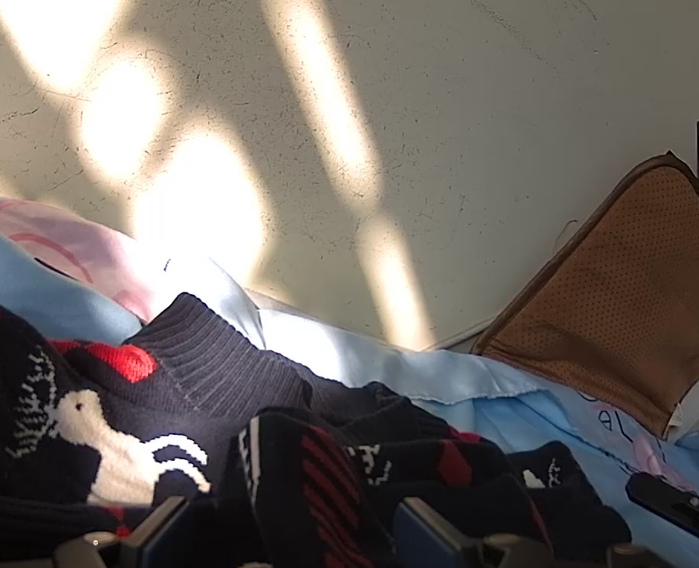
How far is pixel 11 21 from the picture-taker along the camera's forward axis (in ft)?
0.768

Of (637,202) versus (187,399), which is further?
(637,202)

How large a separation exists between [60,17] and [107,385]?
0.653ft

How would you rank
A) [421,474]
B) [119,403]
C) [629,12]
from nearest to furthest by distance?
[119,403] → [421,474] → [629,12]

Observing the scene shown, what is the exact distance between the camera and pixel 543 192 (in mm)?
399

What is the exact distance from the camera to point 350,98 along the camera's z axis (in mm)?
322

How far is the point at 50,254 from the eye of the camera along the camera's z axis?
0.230m

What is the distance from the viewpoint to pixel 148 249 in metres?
0.299

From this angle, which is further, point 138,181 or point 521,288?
point 521,288

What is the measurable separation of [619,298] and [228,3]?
37.9 centimetres

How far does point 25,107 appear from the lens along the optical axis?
0.262m

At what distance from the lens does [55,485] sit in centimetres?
13.2

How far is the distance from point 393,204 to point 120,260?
178 mm

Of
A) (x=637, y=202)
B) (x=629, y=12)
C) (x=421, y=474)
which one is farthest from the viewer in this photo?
(x=637, y=202)

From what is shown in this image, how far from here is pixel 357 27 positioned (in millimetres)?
300

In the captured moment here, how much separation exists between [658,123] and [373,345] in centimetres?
29.0

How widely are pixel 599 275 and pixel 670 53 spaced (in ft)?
0.629

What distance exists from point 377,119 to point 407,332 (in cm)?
17.0

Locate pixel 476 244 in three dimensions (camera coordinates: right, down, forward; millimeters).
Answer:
(92, -30, 407)

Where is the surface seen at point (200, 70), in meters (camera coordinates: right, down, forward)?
(-0.077, -0.118, 0.286)

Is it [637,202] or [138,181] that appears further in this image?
[637,202]

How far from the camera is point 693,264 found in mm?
467

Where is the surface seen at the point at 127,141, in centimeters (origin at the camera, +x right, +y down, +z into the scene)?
(-12.0, -8.3, 29.3)
